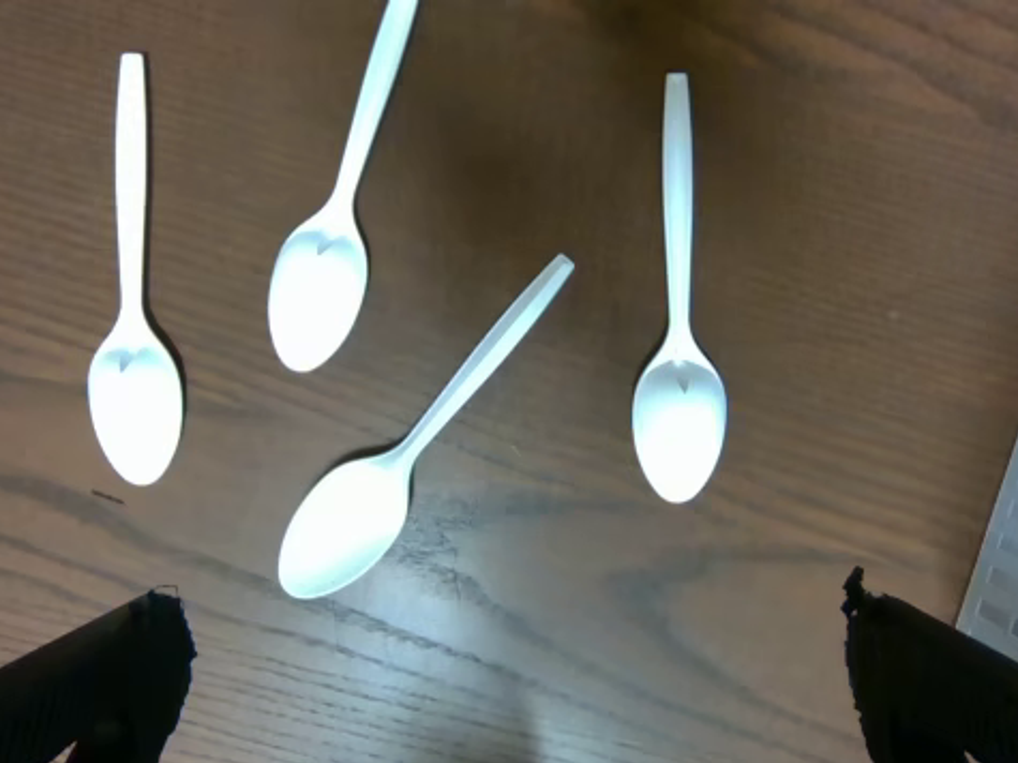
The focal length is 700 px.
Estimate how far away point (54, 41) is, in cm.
27.1
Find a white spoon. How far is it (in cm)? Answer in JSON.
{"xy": [131, 376], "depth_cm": 27.4}
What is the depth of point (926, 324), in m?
0.281
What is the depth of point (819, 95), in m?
0.276
